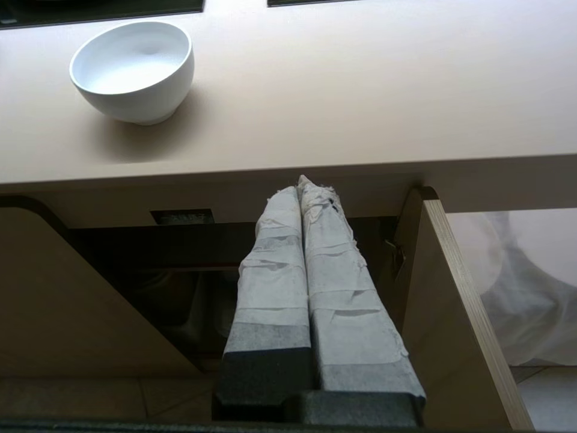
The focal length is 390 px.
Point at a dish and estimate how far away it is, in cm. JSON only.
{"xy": [131, 67], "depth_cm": 40.8}
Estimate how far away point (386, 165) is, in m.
0.345
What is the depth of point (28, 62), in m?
0.470
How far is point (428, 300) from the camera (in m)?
0.385
